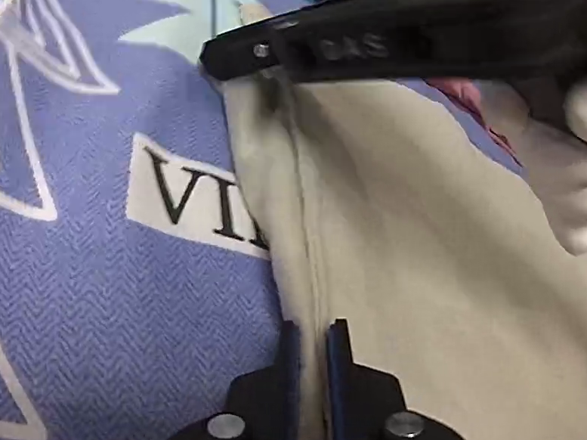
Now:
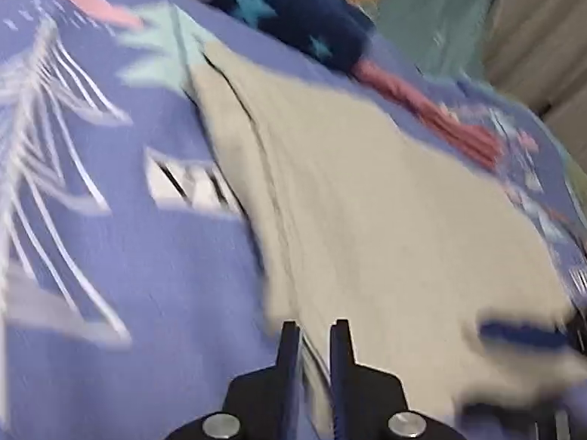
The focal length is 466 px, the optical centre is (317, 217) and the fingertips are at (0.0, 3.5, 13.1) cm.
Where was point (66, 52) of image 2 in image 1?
out of view
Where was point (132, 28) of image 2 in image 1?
out of view
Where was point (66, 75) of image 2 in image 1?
[44, 27]
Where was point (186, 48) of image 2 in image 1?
[219, 10]
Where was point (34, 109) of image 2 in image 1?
out of view
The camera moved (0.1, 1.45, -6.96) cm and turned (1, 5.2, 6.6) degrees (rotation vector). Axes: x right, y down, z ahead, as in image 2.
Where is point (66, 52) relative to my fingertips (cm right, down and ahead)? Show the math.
In image 1: out of view, so can't triangulate
Estimated depth ≈ 22.6 cm
Right of the camera ≈ -14.3 cm
Down from the camera ≈ -9.4 cm
From the fingertips = (right, down, depth) - fingertips = (-14.3, -9.4, 22.6) - (0.0, 3.5, 13.1) = (-14.3, -12.9, 9.5) cm
Would the fingertips close on that exact spot? no
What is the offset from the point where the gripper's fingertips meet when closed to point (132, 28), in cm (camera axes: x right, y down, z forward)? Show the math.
In image 1: out of view, so can't triangulate
Estimated depth ≈ 29.4 cm
Right of the camera ≈ -13.1 cm
Down from the camera ≈ -13.5 cm
From the fingertips = (right, down, depth) - fingertips = (-13.1, -13.5, 29.4) - (0.0, 3.5, 13.1) = (-13.1, -17.0, 16.3) cm
Would the fingertips close on that exact spot? no
